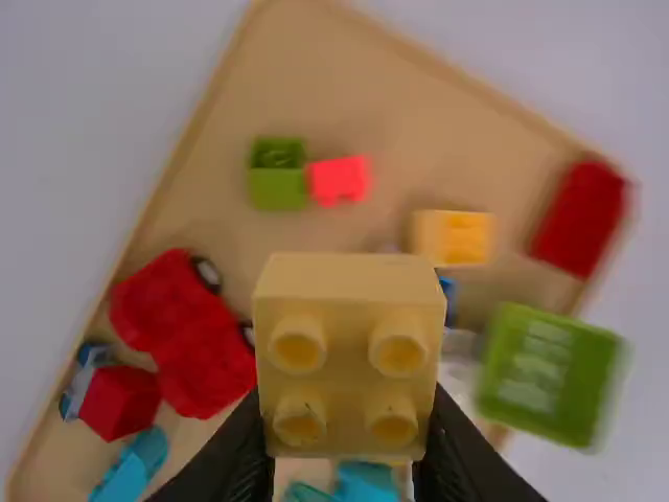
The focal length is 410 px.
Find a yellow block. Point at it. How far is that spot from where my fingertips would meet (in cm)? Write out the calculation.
Where the fingertips would meet: at (345, 403), depth ≈ 9.5 cm
Yellow block: at (351, 345), depth ≈ 6.7 cm
Forward = object depth − fingertip depth = 6.7 − 9.5 = -2.8 cm
Right of the fingertips ≈ 0.1 cm
Down from the fingertips ≈ -2.0 cm
Distance = √(forward² + right² + down²) = √((-2.8)² + 0.1² + (-2.0)²) = 3.4 cm
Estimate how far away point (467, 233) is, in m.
0.239
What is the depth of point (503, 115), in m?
0.251
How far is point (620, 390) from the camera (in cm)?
27.2
